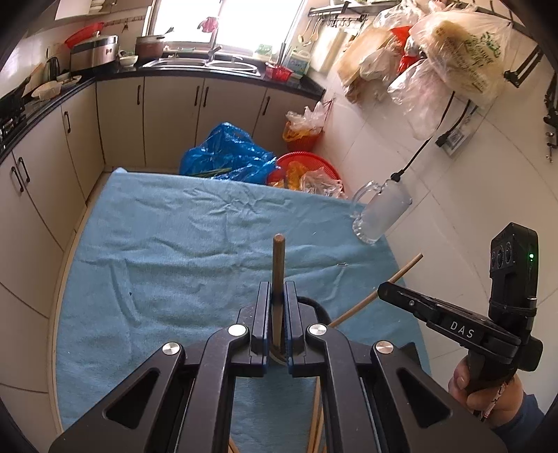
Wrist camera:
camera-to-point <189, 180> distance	436 millimeters.
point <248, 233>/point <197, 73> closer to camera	Point <248, 233>.
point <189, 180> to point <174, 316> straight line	294 millimeters.
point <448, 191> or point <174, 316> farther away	Point <448, 191>.
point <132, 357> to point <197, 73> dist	1278 millimeters.
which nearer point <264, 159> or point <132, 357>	Point <132, 357>.
